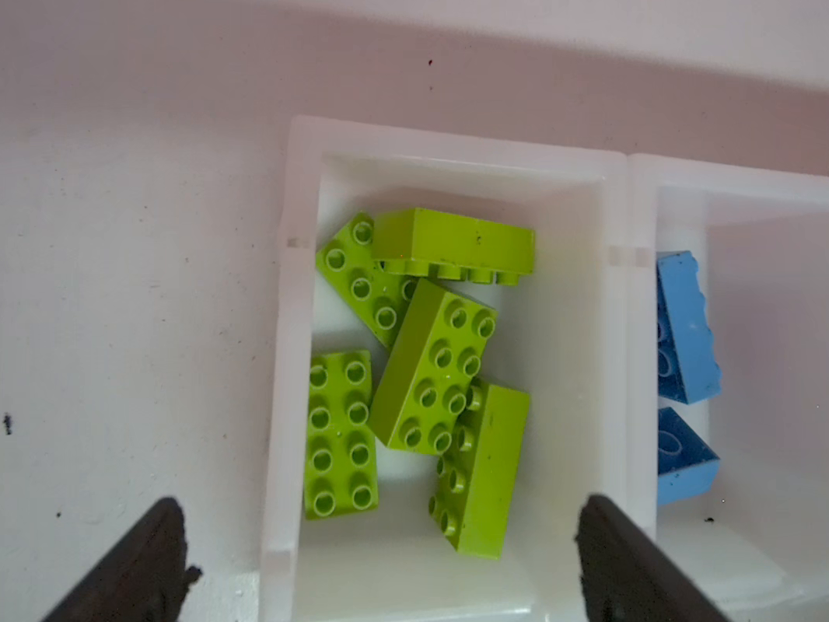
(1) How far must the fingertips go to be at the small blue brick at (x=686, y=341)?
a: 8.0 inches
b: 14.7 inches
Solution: a
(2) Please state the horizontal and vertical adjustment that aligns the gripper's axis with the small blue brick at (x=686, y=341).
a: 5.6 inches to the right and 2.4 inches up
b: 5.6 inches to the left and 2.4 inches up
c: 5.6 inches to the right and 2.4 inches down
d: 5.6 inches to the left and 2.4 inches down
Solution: c
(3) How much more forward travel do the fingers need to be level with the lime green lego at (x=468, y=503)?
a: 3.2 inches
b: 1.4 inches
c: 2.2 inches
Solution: a
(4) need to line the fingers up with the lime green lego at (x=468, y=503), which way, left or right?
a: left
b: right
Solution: b
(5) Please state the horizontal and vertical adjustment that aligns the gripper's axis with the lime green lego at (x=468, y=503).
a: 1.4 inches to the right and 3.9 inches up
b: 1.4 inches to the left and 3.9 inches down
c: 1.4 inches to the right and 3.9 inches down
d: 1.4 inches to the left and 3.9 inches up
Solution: c
